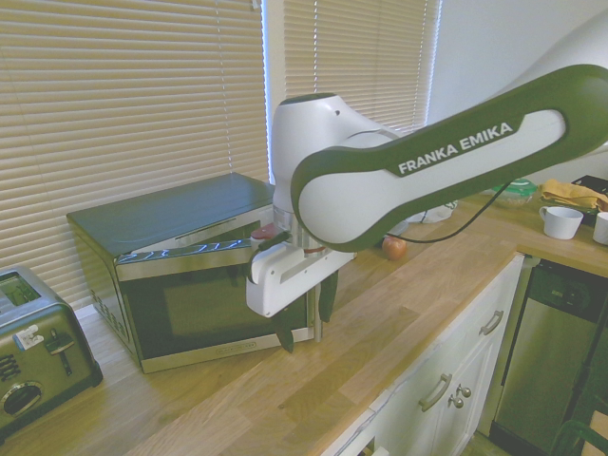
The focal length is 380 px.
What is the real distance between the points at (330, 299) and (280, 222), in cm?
17.9
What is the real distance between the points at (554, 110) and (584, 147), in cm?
3.5
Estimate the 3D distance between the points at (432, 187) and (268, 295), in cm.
24.1
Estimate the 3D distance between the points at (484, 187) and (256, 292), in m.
0.28
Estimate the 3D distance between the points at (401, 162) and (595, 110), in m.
0.13
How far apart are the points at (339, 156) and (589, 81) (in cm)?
17.8
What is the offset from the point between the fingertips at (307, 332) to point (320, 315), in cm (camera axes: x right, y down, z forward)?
2.2, -2.0, 2.8
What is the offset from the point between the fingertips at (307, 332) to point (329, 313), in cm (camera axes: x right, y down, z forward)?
3.5, -2.8, 1.2
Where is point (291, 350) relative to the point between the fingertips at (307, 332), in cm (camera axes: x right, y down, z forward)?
-2.4, 1.3, -4.2
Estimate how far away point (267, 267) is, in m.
0.45
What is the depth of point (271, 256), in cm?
46.1
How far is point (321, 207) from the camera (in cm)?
33.2
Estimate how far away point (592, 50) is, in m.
0.26
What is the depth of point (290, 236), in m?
0.47
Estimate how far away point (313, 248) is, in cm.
47.4
